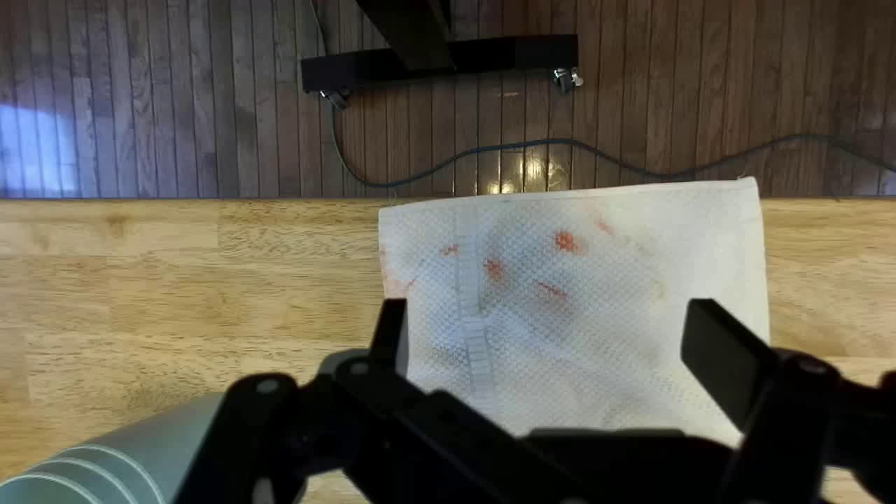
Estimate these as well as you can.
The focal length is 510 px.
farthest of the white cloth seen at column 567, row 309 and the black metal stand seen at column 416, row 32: The black metal stand.
